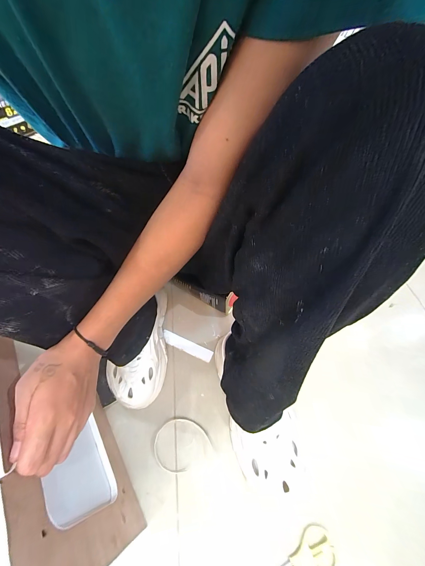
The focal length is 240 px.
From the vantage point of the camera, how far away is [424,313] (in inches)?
20.96

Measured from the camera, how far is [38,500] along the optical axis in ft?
0.713

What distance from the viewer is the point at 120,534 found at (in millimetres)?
291

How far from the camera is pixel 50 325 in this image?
244 mm

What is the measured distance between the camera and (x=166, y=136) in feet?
0.688

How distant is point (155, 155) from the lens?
0.788ft

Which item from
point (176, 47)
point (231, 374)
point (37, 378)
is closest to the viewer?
point (176, 47)

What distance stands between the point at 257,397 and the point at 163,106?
28.1cm

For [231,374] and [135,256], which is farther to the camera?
[231,374]

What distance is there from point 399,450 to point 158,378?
45.5 centimetres

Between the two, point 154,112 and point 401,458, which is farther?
point 401,458

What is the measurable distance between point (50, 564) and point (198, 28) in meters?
0.411

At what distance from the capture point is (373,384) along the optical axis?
0.482 metres

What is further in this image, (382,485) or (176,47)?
(382,485)

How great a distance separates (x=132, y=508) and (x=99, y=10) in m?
0.532

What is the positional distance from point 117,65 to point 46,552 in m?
0.387

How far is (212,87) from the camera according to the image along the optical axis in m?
0.168

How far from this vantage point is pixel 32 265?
0.187 metres

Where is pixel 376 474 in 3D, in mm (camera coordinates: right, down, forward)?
(296, 346, 424)

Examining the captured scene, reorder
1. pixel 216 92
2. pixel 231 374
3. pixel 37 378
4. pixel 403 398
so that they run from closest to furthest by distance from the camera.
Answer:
pixel 216 92, pixel 37 378, pixel 231 374, pixel 403 398

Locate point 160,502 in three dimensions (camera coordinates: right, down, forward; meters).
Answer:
(-0.081, 0.343, 0.368)

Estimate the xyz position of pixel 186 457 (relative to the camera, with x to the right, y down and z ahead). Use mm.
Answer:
(-44, 297, 401)

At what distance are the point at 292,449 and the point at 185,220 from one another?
0.377 meters
